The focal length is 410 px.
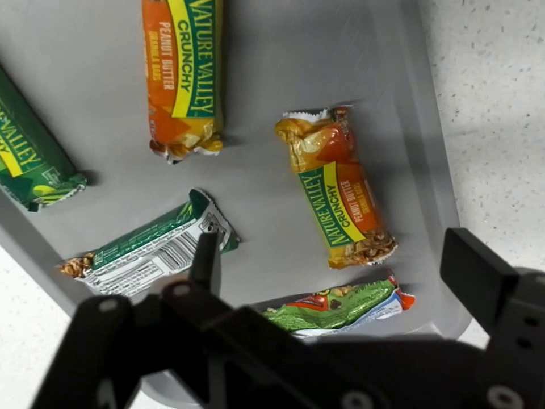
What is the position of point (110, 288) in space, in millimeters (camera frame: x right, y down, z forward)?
(-120, 62, 303)

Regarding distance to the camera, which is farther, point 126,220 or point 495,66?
point 126,220

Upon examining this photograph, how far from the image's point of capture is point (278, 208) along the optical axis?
300 mm

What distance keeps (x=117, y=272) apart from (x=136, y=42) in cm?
15.7

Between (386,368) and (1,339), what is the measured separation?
402mm

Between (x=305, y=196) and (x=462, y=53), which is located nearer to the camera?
(x=462, y=53)

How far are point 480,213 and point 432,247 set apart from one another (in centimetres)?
4.2

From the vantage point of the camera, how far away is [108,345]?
9.0cm

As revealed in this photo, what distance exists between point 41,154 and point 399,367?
237 millimetres

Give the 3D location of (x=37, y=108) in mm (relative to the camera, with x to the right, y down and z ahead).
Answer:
(-146, -59, 250)

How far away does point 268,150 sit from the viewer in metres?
0.274

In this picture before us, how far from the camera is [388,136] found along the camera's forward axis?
272mm

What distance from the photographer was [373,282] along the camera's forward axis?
0.314m

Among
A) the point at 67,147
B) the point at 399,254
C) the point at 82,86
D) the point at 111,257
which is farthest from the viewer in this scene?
the point at 399,254

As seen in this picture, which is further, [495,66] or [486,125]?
[486,125]

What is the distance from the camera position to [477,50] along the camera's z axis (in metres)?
0.248

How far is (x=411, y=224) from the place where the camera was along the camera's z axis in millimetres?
314

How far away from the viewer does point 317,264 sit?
1.087 feet

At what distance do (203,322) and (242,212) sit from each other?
8.02 inches

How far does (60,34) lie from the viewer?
228 millimetres

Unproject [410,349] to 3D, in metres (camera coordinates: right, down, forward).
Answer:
(0.030, 0.031, 0.092)

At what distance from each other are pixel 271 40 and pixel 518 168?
0.630ft

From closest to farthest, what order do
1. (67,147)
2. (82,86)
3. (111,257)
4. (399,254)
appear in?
(82,86), (67,147), (111,257), (399,254)
